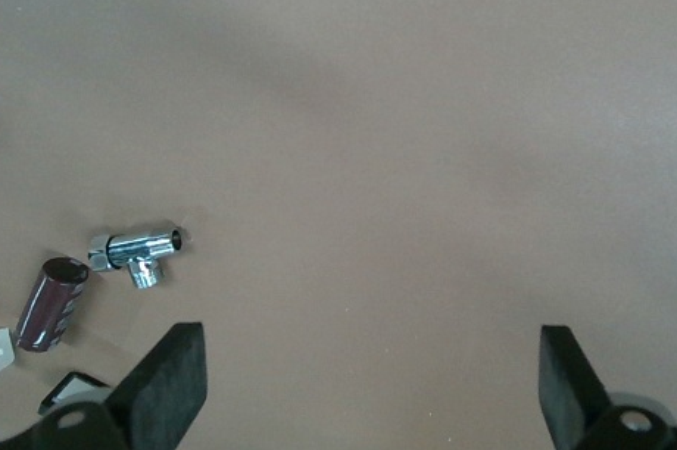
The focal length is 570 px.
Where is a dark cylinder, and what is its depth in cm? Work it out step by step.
Position in the image: (61, 281)
Edges: (31, 351), (70, 259)
Apparent span = sqrt((70 - 31)^2 + (351 - 259)^2) = 100 px
Physical span ≈ 6.7 cm
Distance = focal length * physical span / apparent span = 570 * 6.7 / 100 = 38.2 cm
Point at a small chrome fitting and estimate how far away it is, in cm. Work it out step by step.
Position in the image: (136, 252)
Edges: (134, 234), (139, 287)
Apparent span = sqrt((139 - 134)^2 + (287 - 234)^2) = 53 px
Physical span ≈ 3.7 cm
Distance = focal length * physical span / apparent span = 570 * 3.7 / 53 = 39.8 cm
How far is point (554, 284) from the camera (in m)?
0.392
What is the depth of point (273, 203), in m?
0.391
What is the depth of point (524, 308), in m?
0.396
